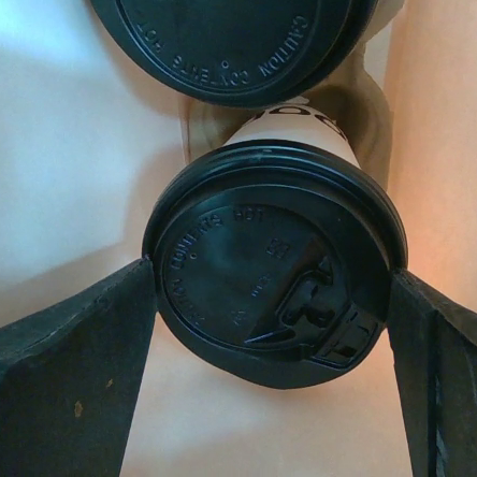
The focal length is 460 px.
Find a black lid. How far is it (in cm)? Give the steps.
Position in the image: (275, 246)
Opposite edges: (154, 213), (387, 306)
Size in the image = √((387 - 154)² + (306 - 213)²) = 251 px
Physical size ≈ 7.4 cm
Distance from the camera = focal length × physical size / size in the image = 460 × 7.4 / 251 = 13.6 cm
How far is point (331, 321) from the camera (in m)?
0.140
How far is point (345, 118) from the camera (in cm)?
20.8
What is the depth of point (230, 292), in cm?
14.0
